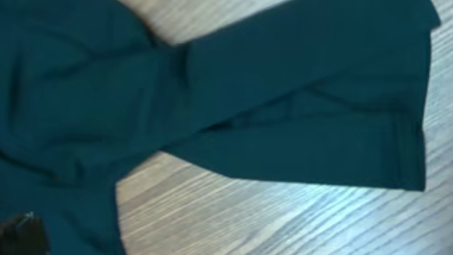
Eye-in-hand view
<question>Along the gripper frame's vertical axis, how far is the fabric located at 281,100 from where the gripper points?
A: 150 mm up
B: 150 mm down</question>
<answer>B</answer>
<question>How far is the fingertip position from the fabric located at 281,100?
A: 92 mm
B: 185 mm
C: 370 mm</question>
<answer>C</answer>
